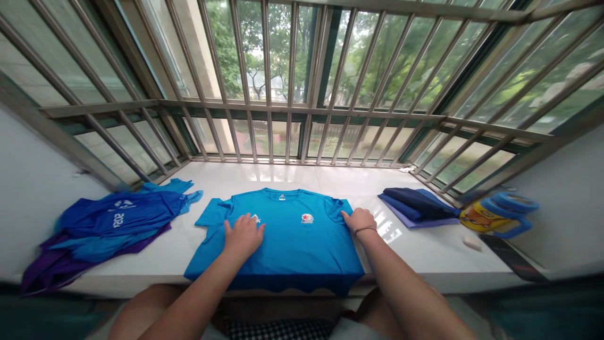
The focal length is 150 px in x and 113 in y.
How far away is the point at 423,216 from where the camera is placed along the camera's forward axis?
0.599m

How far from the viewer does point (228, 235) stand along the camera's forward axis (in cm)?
44.4

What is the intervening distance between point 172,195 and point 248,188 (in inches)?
18.74

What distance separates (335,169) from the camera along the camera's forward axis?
1016mm

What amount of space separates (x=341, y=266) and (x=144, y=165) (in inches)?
87.47

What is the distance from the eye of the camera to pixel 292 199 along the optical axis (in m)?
0.675

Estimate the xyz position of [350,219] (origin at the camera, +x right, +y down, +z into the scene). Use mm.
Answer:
(188, 252, 520)

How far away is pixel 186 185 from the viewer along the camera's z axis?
27.76 inches

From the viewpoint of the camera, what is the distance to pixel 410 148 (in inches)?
38.35

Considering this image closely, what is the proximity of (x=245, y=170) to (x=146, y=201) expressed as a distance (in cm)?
50.3

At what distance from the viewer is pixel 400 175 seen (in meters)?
0.956

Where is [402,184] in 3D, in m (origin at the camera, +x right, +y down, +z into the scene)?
(0.649, 0.157, 0.906)

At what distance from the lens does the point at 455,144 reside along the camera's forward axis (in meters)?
0.722

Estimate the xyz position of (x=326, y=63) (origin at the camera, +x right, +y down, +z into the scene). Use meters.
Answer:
(0.124, -0.572, 0.623)

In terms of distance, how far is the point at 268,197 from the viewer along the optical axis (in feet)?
2.215

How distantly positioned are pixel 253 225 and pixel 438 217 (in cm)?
73.2
